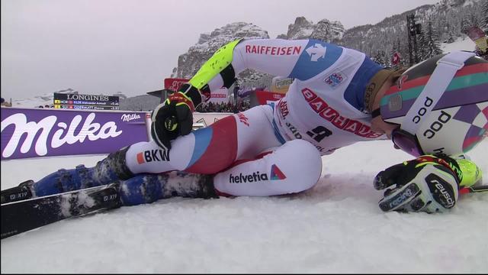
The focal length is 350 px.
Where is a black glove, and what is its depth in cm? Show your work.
Position in the image: (419, 185)
Edges: (376, 189), (459, 180)
Apparent size = √((459 - 376)² + (189 - 180)²) = 83 px
True size ≈ 20.9 cm
Distance from the camera = focal length · true size / apparent size = 350 · 20.9 / 83 = 88.1 cm
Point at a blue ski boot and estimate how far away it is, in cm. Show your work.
Position in the image: (84, 176)
Edges: (30, 190), (125, 165)
Apparent size = √((125 - 30)² + (190 - 165)²) = 98 px
True size ≈ 33.1 cm
Distance from the camera = focal length · true size / apparent size = 350 · 33.1 / 98 = 118.2 cm
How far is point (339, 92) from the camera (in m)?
1.09
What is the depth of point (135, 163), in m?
1.16
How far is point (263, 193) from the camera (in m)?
1.05
